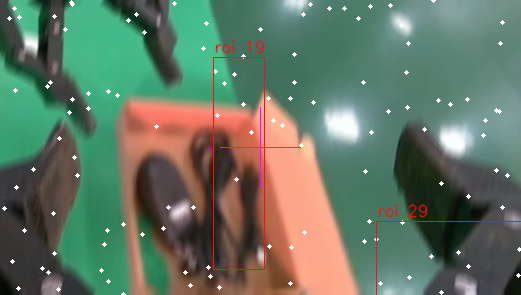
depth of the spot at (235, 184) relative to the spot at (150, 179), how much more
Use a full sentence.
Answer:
The depth gap between the spot at (150, 179) and the farther spot at (235, 184) is 10.0 cm.
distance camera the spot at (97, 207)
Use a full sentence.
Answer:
The camera sees the spot at (97, 207) at a depth of 54.8 cm.
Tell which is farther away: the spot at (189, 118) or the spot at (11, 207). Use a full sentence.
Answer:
As for the spot at (189, 118) and the spot at (11, 207), the farther away is the spot at (189, 118).
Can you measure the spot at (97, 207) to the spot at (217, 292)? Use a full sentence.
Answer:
The Euclidean distance from the spot at (97, 207) to the spot at (217, 292) measures 16.8 cm.
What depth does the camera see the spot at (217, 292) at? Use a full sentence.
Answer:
As far as I can tell, the spot at (217, 292) is 57.5 cm from the camera.
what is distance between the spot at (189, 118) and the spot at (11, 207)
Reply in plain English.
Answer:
Straight-line distance, the spot at (189, 118) to the spot at (11, 207): 55.6 cm.
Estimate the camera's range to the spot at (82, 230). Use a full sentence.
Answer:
The camera is separated from the spot at (82, 230) by 52.5 cm.
